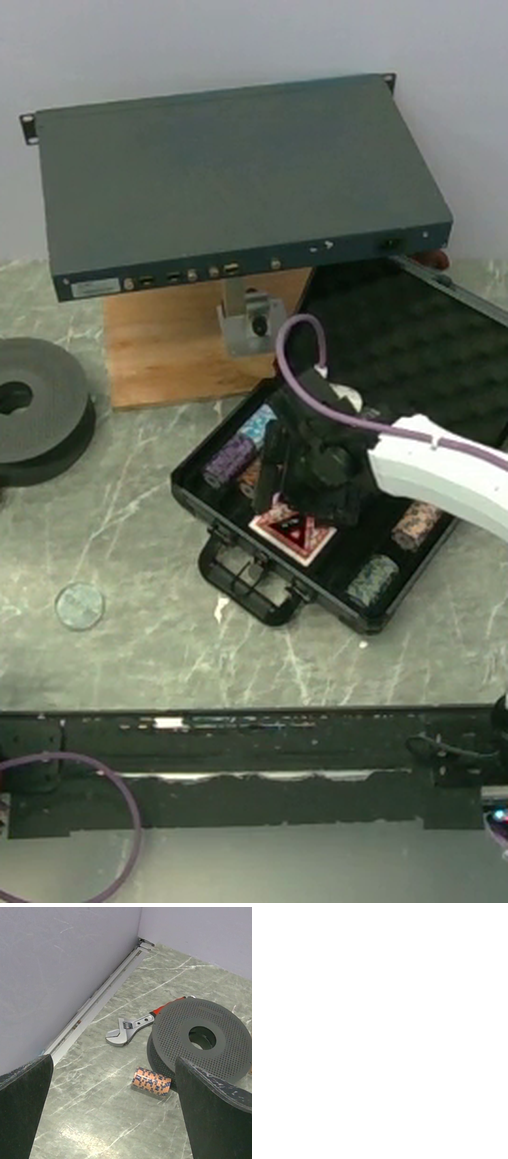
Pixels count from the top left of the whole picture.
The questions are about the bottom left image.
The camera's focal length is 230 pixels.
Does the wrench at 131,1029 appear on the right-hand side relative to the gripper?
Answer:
yes
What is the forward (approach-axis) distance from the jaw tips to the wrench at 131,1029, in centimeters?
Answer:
24.7
